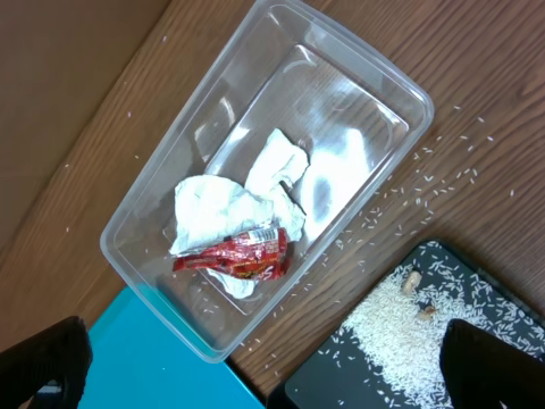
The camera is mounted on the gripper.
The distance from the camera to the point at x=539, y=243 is 14.0 inches.
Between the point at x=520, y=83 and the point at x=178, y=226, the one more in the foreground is the point at x=520, y=83.
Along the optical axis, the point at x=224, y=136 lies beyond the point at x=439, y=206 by 2.6 inches.
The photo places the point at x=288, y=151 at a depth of 16.1 inches.
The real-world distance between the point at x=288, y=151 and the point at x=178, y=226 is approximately 6.3 inches.
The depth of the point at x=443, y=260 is 14.8 inches.
